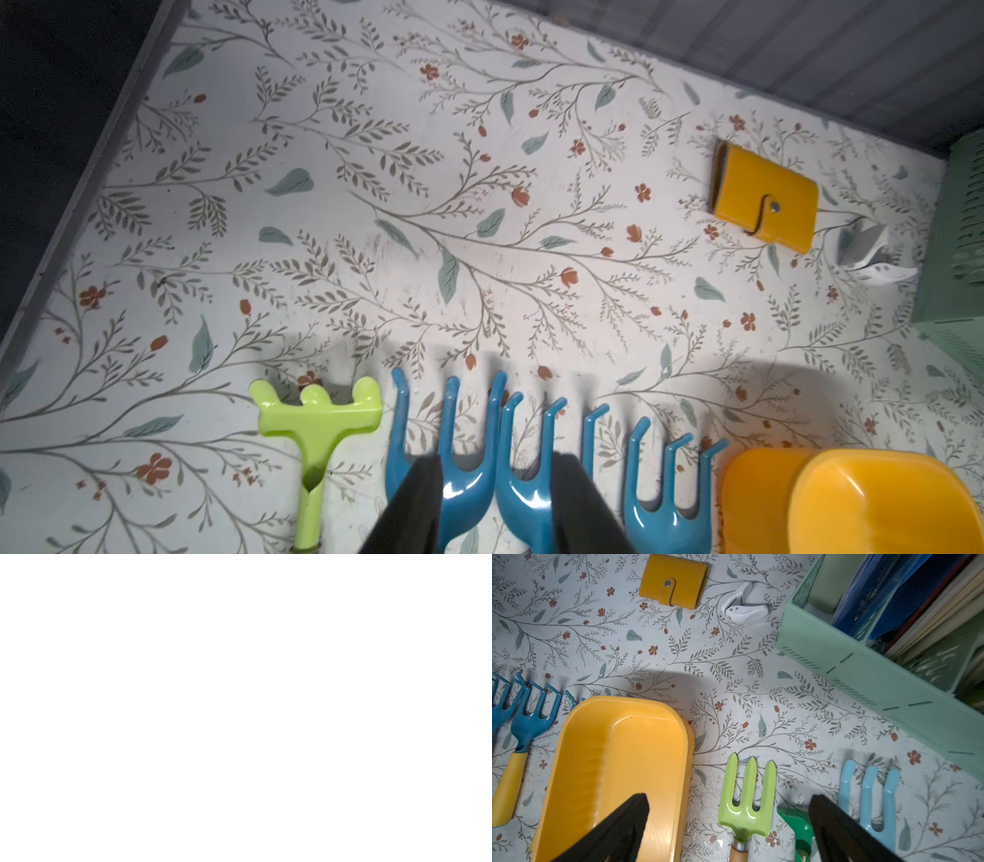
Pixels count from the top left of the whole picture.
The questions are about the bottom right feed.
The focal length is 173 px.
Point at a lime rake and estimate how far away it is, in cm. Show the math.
Location: (748, 809)
Edges: (719, 805), (773, 812)
Apparent span = √((773 − 719)² + (812 − 805)²) = 54 px
True span ≈ 7.3 cm
Depth = focal length × true span ÷ apparent span = 173 × 7.3 ÷ 54 = 23.4 cm
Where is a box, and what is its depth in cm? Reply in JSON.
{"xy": [619, 756], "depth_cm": 26.7}
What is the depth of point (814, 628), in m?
0.185
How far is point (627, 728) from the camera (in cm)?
27.2
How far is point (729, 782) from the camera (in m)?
0.240
